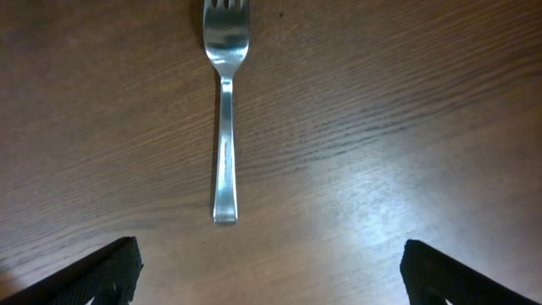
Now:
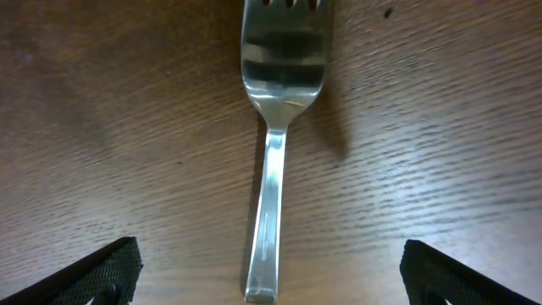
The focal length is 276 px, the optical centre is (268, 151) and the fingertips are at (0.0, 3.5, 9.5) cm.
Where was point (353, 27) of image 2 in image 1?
[264, 22]
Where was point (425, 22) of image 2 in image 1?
[302, 19]
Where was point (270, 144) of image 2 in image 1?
[223, 90]
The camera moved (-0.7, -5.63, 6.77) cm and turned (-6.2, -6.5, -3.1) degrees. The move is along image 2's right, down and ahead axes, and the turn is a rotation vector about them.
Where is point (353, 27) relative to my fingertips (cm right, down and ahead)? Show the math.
In image 1: (264, 22)
Lens distortion: small
With the camera's turn undone = (264, 22) rotated by (6.2, 6.5, 3.1) degrees = (304, -17)
Shift in x = 304 - 353 = -49 px
Pixels from centre = 304 - 268 = 36 px
Depth = (focal length * move right - pixels from centre * move ahead) / shift = (276 * (-0.7) - 36 * 6.77) / (-49) = (-193.2 - 243.72) / (-49) = -436.92 / (-49) = 8.9 cm
Right of the camera = (x - centre x) * depth / focal length = (353 - 268) * 8.9 / 276 = 2.7 cm
Down from the camera = (y - centre y) * depth / focal length = (27 - 151) * 8.9 / 276 = -4.0 cm
Offset = (right, down, depth) - fingertips = (2.7, -4.0, 8.9) - (0.0, 3.5, 9.5) = (2.7, -7.5, -0.6) cm
Between the fingers? no
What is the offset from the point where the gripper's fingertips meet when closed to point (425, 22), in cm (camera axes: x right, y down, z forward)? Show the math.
In image 1: (302, 19)
Lens distortion: small
With the camera's turn undone = (302, 19) rotated by (6.2, 6.5, 3.1) degrees = (346, -20)
Shift in x = 346 - 425 = -79 px
Pixels from centre = 346 - 268 = 78 px
Depth = (focal length * move right - pixels from centre * move ahead) / shift = (276 * (-0.7) - 78 * 6.77) / (-79) = (-193.2 - 528.06) / (-79) = -721.26 / (-79) = 9.1 cm
Right of the camera = (x - centre x) * depth / focal length = (425 - 268) * 9.1 / 276 = 5.2 cm
Down from the camera = (y - centre y) * depth / focal length = (22 - 151) * 9.1 / 276 = -4.3 cm
Offset = (right, down, depth) - fingertips = (5.2, -4.3, 9.1) - (0.0, 3.5, 9.5) = (5.2, -7.8, -0.4) cm
Between the fingers? no
